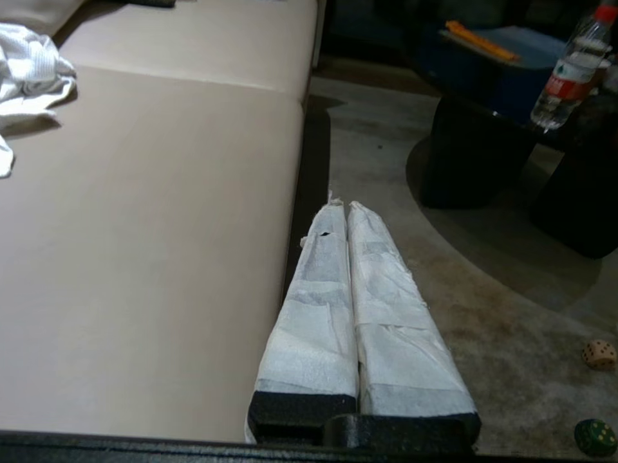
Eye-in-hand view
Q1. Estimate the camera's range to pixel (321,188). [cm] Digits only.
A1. 132.7

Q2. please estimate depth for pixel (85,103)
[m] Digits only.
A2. 0.632

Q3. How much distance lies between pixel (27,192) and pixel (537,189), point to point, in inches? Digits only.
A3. 60.6

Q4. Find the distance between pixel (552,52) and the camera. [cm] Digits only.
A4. 127.5

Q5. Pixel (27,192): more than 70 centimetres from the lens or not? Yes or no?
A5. No.

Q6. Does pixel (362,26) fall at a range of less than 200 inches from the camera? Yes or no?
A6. Yes.

